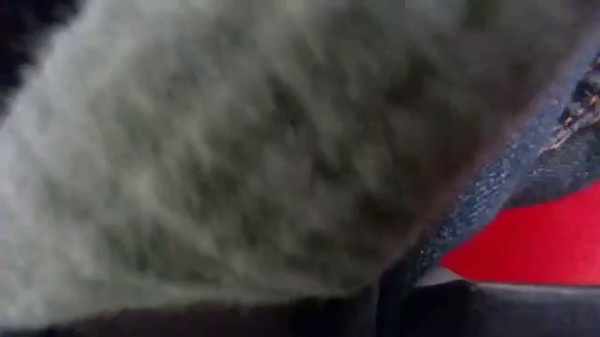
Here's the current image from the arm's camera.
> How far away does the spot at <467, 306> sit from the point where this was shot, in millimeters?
45 millimeters
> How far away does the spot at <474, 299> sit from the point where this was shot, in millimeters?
42 millimeters
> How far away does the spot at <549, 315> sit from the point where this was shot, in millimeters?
35 millimeters
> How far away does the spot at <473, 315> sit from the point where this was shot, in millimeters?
43 millimeters
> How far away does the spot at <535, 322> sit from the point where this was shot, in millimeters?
35 millimeters
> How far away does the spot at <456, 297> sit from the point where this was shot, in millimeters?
50 millimeters
